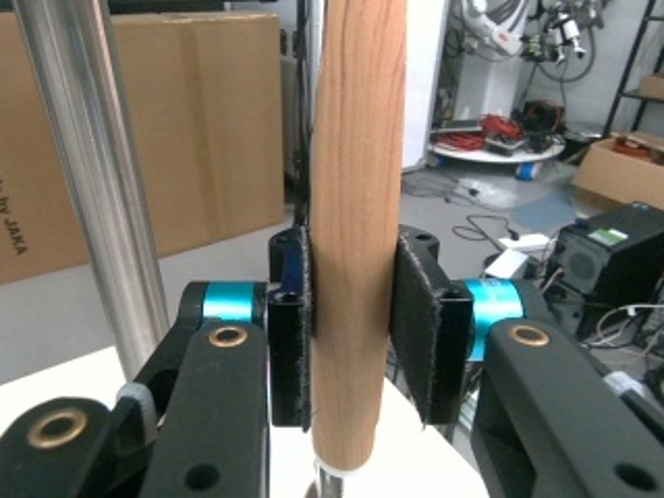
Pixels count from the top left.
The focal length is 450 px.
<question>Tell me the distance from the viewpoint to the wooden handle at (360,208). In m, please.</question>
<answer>0.091 metres</answer>
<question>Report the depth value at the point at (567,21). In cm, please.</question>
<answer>242.4 centimetres</answer>
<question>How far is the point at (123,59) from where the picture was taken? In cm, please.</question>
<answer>140.8 centimetres</answer>
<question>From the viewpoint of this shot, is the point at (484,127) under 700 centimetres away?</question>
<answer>Yep</answer>
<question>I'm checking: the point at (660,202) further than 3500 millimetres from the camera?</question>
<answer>Nope</answer>
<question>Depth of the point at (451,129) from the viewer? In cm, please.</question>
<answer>268.4 centimetres</answer>
